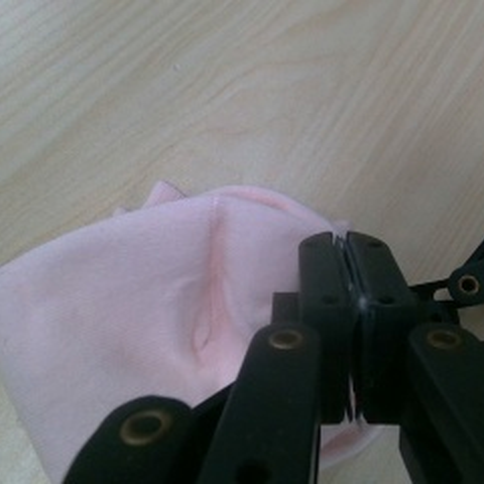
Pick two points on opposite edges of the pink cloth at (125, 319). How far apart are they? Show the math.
Physical size ≈ 10.2 cm
Endpoints: (7, 386), (315, 213)
Size in pixels = √((315 - 7)² + (386 - 213)²) = 353 px
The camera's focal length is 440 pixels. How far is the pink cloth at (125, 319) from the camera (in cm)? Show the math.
Depth = focal length × physical size / size in pixels = 440 × 10.2 / 353 = 12.7 cm
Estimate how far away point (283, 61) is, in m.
0.175
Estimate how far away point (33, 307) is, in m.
0.111
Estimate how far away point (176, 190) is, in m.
0.151
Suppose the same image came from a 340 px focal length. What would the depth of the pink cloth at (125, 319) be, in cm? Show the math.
Depth = focal length × physical size / size in pixels = 340 × 10.2 / 353 = 9.8 cm
